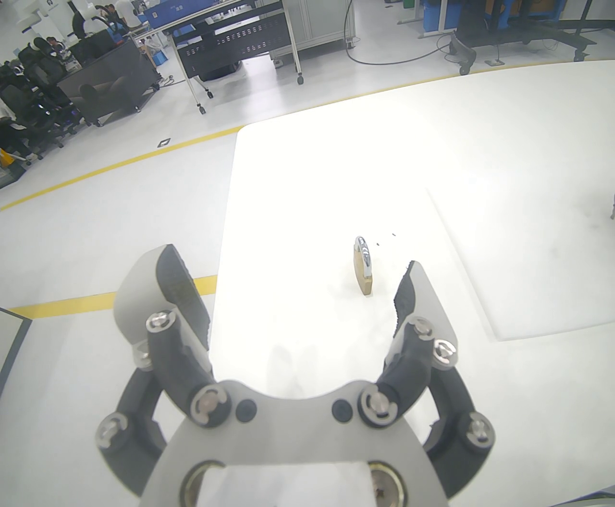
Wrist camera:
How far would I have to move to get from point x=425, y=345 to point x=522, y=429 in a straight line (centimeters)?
about 19.1 centimetres

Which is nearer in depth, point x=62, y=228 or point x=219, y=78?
point x=62, y=228

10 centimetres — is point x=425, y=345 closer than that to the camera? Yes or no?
yes

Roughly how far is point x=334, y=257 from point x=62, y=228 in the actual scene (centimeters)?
about 263.8 centimetres

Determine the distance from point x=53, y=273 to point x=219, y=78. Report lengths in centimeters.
about 290.6 centimetres

